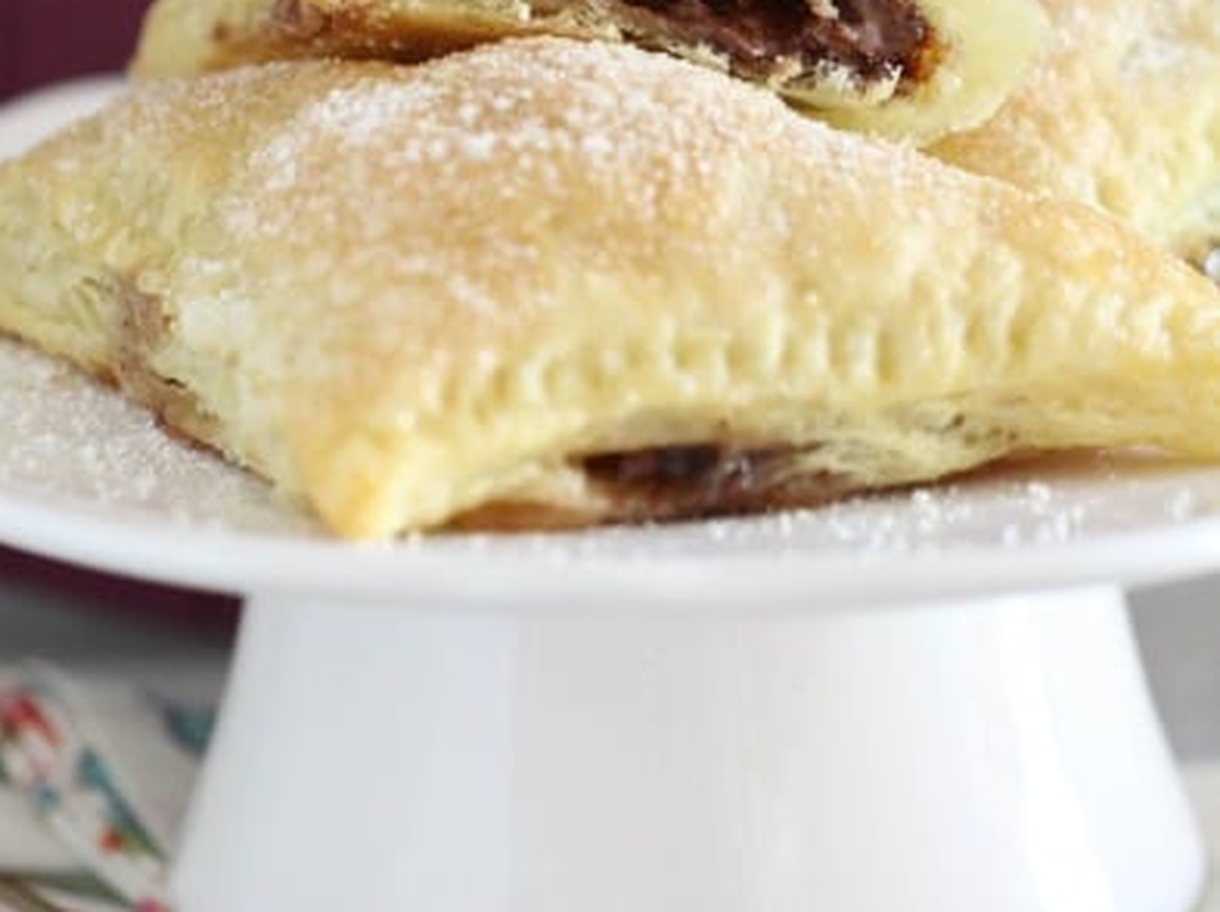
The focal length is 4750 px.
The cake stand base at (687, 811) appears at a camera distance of 53 cm.
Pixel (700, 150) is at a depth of 50 cm.
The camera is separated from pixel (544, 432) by 48 cm.
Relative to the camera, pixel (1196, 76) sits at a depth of 57 cm.
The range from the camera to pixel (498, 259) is 49 cm.
